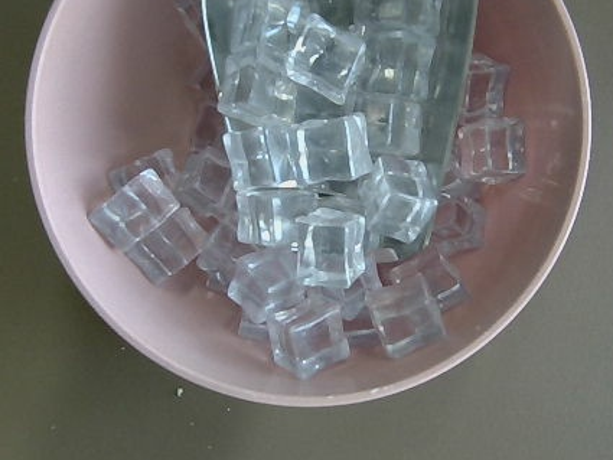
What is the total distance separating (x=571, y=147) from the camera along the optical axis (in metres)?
0.24

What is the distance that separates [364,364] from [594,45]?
199mm

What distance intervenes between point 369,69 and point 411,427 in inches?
7.04

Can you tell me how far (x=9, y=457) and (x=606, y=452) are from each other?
0.957 feet

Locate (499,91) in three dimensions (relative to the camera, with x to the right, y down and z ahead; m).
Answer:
(0.081, -0.058, 0.275)

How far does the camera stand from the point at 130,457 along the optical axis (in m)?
0.33

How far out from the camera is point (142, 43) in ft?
0.94

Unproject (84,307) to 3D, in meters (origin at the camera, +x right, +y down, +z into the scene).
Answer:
(-0.109, 0.038, 0.335)

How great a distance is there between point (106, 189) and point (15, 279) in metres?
0.10

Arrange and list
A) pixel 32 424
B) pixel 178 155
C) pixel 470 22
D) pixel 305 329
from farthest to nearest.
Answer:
pixel 32 424 > pixel 178 155 > pixel 305 329 > pixel 470 22

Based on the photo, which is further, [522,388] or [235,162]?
[522,388]

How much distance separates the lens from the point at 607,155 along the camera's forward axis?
321mm

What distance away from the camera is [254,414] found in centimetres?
33.0

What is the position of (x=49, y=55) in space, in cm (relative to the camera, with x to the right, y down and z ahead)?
(-9.2, -6.2, 24.2)

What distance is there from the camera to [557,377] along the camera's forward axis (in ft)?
1.06

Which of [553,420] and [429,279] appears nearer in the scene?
[429,279]

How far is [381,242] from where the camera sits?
0.852ft

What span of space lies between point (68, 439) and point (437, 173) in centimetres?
22.5

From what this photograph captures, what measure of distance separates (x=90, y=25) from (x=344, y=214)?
0.395ft

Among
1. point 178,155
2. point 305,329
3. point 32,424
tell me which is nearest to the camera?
point 305,329

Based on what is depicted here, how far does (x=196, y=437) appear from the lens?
331 millimetres

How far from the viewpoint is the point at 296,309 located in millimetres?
253

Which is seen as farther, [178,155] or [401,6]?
[178,155]
